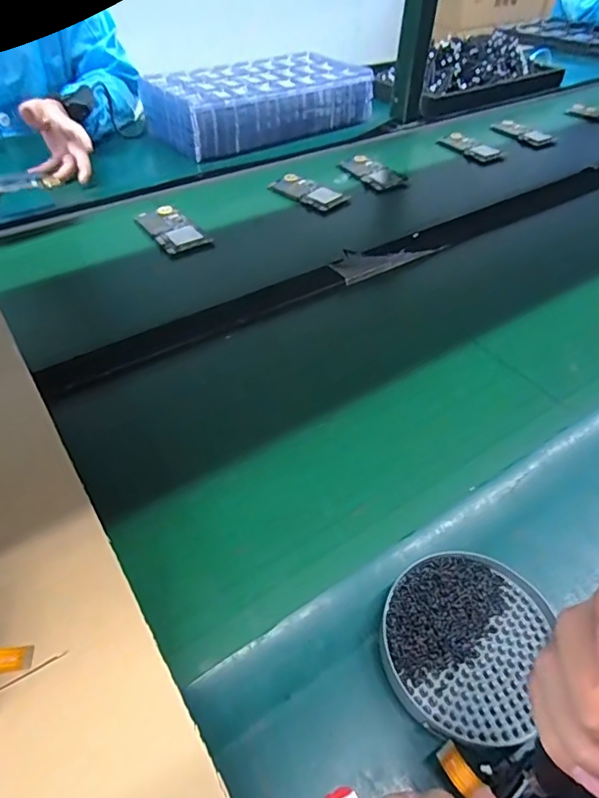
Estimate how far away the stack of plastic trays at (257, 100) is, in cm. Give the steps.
Edges: (148, 124), (373, 87)
Real size ≈ 42.6 cm
Size in pixels = √((373 − 148)² + (124 − 87)²) = 228 px
Focal length ≈ 530 px
Depth = focal length × real size / size in pixels = 530 × 42.6 / 228 = 99.0 cm
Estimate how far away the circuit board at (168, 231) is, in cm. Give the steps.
Edges: (134, 219), (213, 245)
Real size ≈ 11.4 cm
Size in pixels = √((213 − 134)² + (245 − 219)²) = 83 px
Depth = focal length × real size / size in pixels = 530 × 11.4 / 83 = 72.8 cm
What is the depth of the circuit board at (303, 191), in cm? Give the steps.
Edges: (276, 180), (339, 207)
Real size ≈ 10.7 cm
Size in pixels = √((339 − 276)² + (207 − 180)²) = 69 px
Depth = focal length × real size / size in pixels = 530 × 10.7 / 69 = 82.2 cm
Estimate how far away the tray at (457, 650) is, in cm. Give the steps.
Edges: (467, 552), (467, 746)
Real size ≈ 12.5 cm
Size in pixels = 746 − 552 = 194 px
Depth = focal length × real size / size in pixels = 530 × 12.5 / 194 = 34.1 cm
